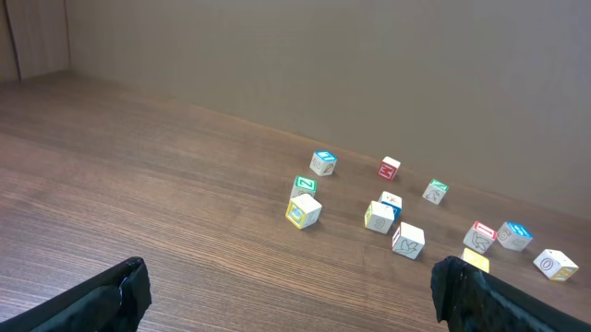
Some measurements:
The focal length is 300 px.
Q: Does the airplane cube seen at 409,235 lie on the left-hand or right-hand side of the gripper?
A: It's right for the airplane cube seen at 409,235.
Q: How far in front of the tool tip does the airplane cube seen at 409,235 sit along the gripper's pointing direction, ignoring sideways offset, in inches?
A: 9.0 in or so.
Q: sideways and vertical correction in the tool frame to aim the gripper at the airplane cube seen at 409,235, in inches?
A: You'd move 5.6 in to the right and 6.7 in down.
